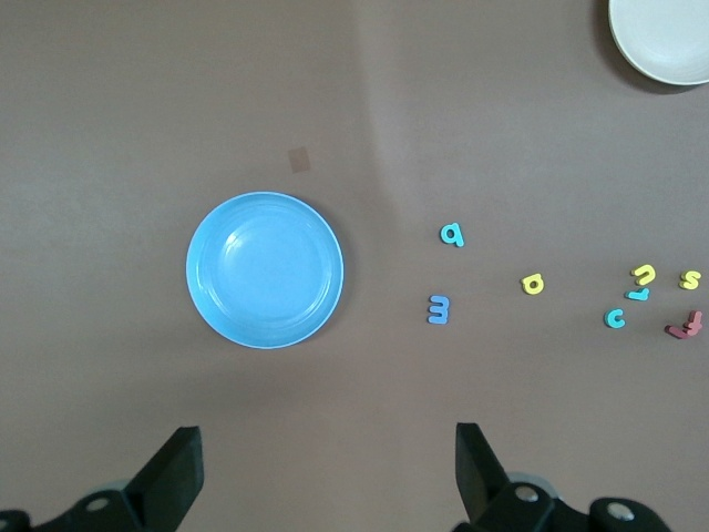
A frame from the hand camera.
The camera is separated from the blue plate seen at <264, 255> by 0.556 m.
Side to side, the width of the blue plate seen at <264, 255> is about 0.197 m.
